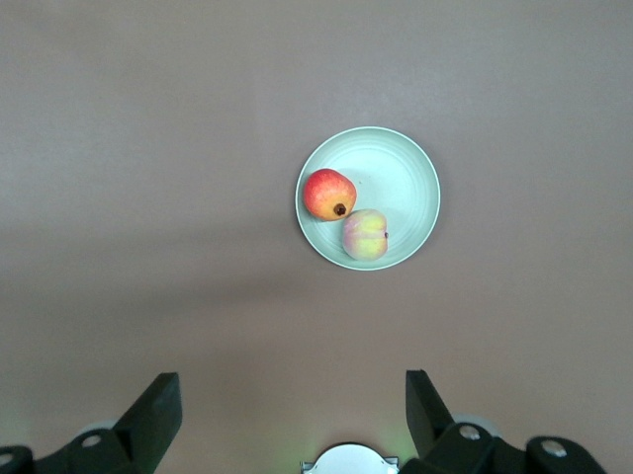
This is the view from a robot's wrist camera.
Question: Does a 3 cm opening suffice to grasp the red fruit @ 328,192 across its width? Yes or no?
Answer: no

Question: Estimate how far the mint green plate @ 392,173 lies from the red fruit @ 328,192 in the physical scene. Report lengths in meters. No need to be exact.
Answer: 0.13 m

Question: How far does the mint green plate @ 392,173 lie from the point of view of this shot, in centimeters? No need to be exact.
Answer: 60 cm

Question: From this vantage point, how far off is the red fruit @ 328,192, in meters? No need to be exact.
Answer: 0.53 m

